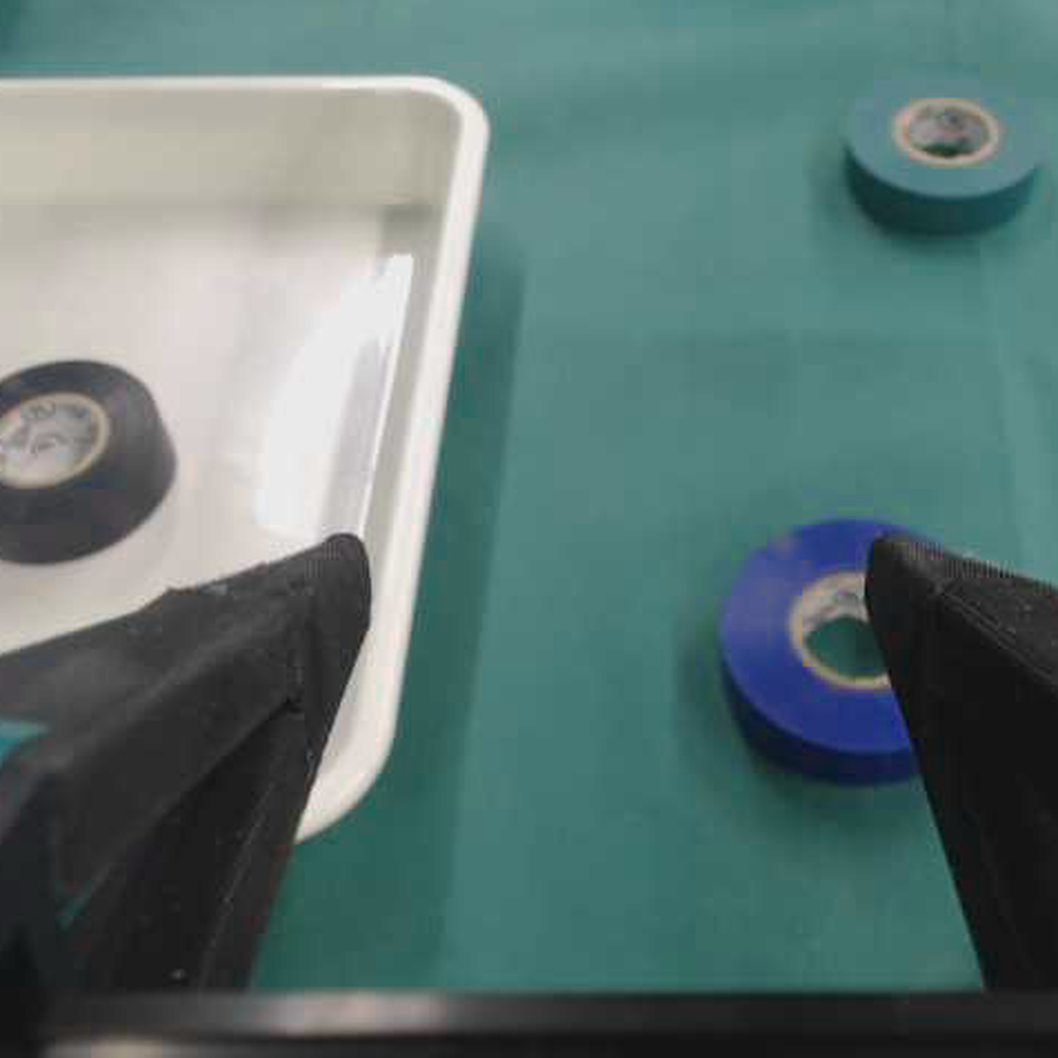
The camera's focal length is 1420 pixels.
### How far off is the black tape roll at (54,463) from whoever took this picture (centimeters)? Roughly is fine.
The depth is 43 cm.

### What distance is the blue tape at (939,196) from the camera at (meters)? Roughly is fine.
Maybe 0.49 m.

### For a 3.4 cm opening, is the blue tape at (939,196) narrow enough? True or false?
false

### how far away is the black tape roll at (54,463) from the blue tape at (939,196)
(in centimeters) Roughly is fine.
I get 31 cm.

